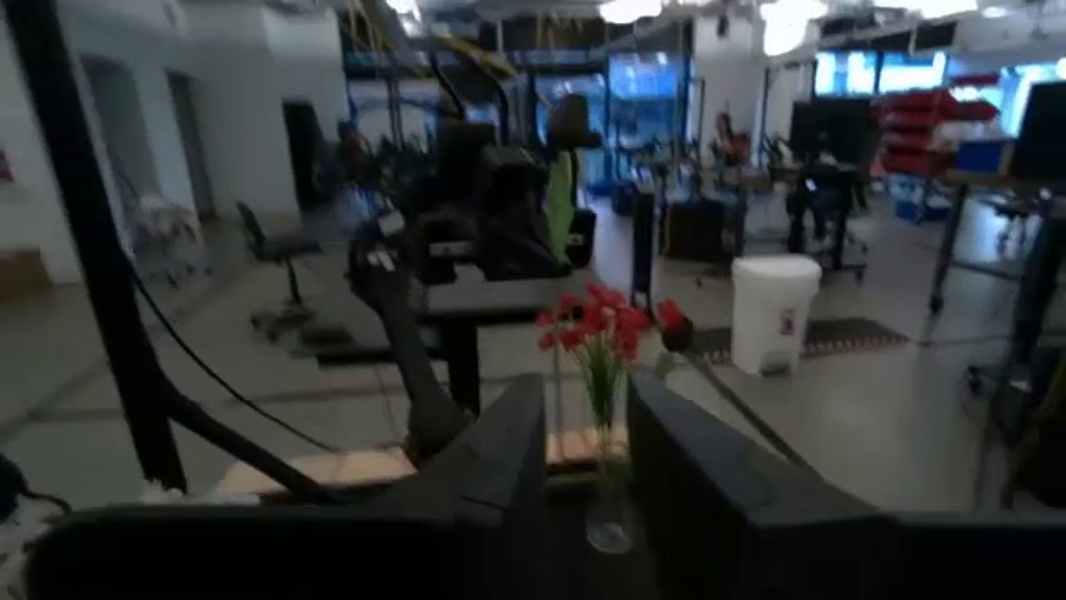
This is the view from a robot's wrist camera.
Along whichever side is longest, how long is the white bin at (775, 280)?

666 mm

